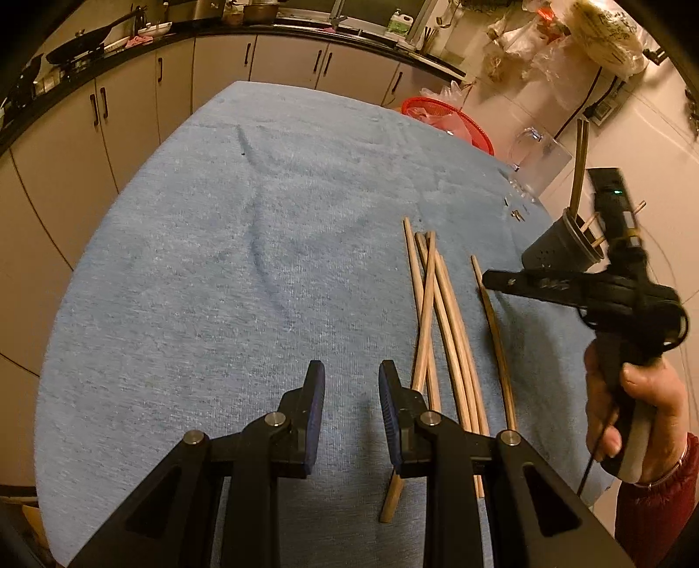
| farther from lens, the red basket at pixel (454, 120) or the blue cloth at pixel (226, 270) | the red basket |
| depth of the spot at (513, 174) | 45 cm |
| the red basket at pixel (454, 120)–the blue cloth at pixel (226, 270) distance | 71 cm |
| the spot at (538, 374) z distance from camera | 22 cm |
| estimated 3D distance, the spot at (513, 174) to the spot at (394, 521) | 61 cm |
